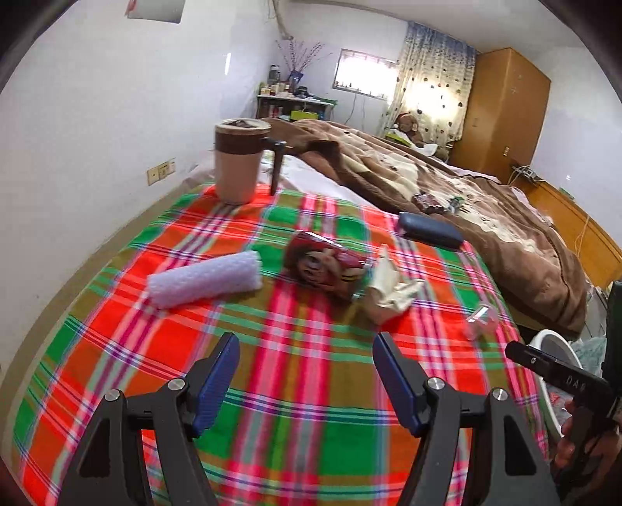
<question>I wonder if the spot at (x=182, y=347) is further away from the camera than the spot at (x=373, y=166).
a) Yes
b) No</question>
<answer>b</answer>
<question>Work out how far the spot at (x=310, y=70) is from the camera's viewpoint.
a) 1093 mm
b) 636 mm
c) 1880 mm
d) 3234 mm</question>
<answer>c</answer>
<question>Find the real distance, not the image one, between the spot at (x=189, y=275) and the spot at (x=421, y=89).
a) 3963 mm
b) 2809 mm</question>
<answer>b</answer>
<question>Tell me: the spot at (x=421, y=89) or the spot at (x=189, y=275), which is nearer the camera?
a) the spot at (x=421, y=89)
b) the spot at (x=189, y=275)</question>
<answer>b</answer>
<question>Is the spot at (x=451, y=148) more distant from the camera than 4000 mm?
a) Yes
b) No</question>
<answer>b</answer>
<question>Depth to the spot at (x=260, y=325), please.
a) 210 mm
b) 117 mm
c) 377 mm
d) 65 mm</question>
<answer>a</answer>
<question>If you measured straight from the spot at (x=451, y=148) to the spot at (x=373, y=166) with a ruler, what would you get?
a) 2014 mm
b) 3581 mm</question>
<answer>a</answer>
